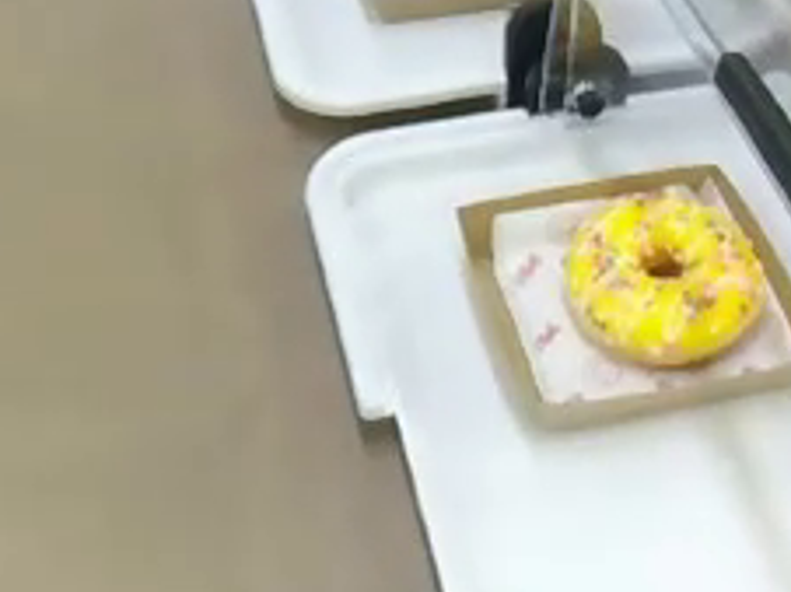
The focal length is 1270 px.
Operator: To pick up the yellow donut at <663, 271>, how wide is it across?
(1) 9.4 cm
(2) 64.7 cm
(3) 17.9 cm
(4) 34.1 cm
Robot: 1
